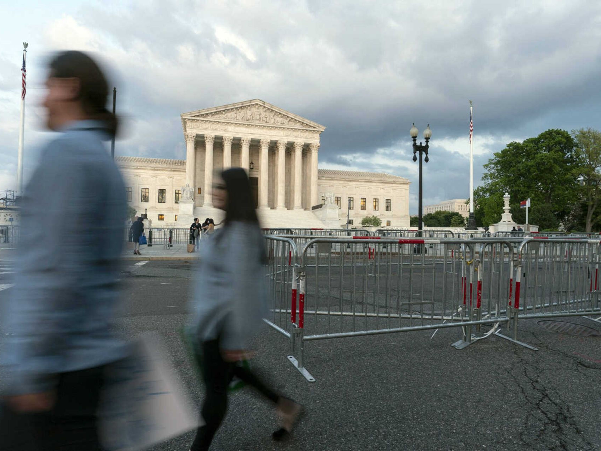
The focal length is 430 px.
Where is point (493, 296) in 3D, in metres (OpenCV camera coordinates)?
(2.73, 1.01, 6.02)

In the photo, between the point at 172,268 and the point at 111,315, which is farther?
the point at 172,268

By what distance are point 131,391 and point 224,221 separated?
1.09 m

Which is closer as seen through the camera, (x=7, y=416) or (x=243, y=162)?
(x=7, y=416)

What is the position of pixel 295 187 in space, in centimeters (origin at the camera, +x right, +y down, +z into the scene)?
(-72, -546, 6149)

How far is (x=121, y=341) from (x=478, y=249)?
14.7 ft

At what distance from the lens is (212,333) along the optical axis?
7.75 feet

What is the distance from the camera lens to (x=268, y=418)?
10.0 ft

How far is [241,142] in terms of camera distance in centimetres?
6029

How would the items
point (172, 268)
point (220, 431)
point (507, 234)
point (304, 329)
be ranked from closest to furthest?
point (220, 431), point (304, 329), point (172, 268), point (507, 234)

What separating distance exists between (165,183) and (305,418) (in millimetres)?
68092

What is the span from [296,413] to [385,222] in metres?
75.8

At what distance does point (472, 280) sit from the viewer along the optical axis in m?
5.15

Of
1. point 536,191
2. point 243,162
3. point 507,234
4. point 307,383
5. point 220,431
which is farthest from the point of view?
point 243,162

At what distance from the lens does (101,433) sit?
1.53 metres

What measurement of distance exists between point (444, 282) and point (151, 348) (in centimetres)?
385

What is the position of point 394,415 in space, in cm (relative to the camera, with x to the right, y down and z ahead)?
(69, 139, 313)

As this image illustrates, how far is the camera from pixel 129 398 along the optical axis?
160cm

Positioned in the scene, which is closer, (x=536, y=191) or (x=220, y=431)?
(x=220, y=431)

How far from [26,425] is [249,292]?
1.20 m

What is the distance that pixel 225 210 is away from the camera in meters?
2.46

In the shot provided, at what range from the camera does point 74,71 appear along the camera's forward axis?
5.48 ft

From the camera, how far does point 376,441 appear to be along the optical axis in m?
2.75
